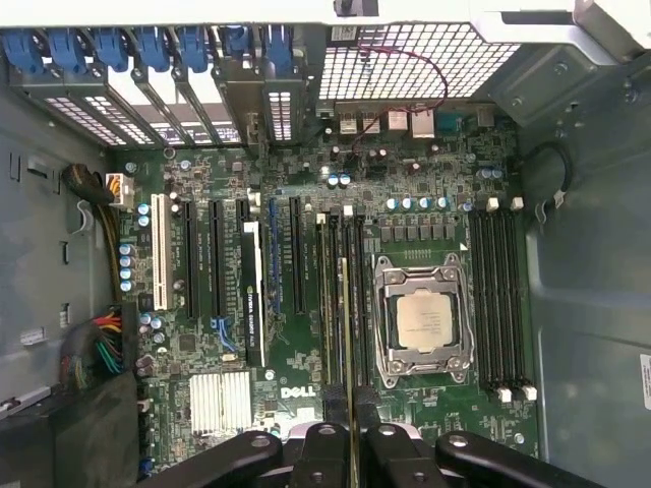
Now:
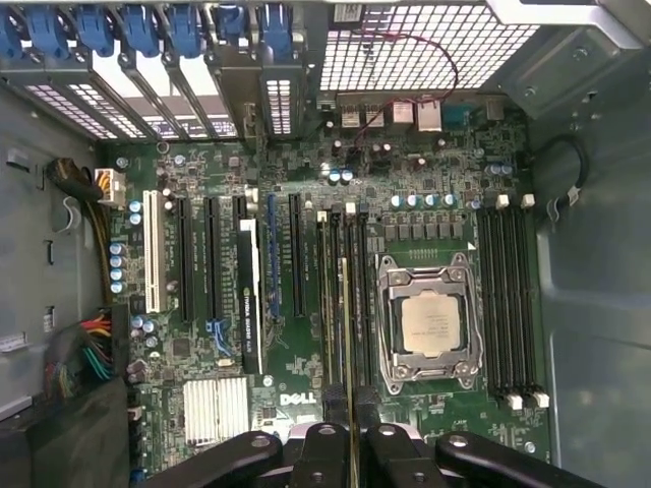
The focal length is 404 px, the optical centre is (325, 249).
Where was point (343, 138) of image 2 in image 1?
[341, 144]
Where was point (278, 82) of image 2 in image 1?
[279, 94]
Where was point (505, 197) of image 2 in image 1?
[495, 200]
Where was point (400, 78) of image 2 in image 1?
[394, 88]
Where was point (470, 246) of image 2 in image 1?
[462, 247]
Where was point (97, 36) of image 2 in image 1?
[113, 53]
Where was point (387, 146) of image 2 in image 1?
[382, 152]
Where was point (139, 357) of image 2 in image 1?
[147, 352]
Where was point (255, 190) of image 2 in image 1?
[258, 194]
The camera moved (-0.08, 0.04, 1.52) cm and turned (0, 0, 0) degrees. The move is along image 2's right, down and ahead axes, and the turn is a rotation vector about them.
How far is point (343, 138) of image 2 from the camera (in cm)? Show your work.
In image 1: (341, 144)
Lens distortion: small
With the camera's turn undone = (341, 144) rotated by (0, 0, 0) degrees = (341, 144)
Shift in y = 144 - 138 = 6 px, too small to triangulate
Depth ≈ 30.5 cm
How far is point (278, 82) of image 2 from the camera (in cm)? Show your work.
In image 1: (279, 94)
Lens distortion: small
With the camera's turn undone = (279, 94) rotated by (0, 0, 0) degrees = (279, 94)
Shift in y = 94 - 82 = 12 px
Pixels from centre = 94 - 249 = -155 px
Depth = (focal length · move down - pixels from centre · move ahead) / shift = (404 · 0.04 - (-155) · 1.52) / 12 = (16.16 - (-235.6)) / 12 = 251.76 / 12 = 21.0 cm
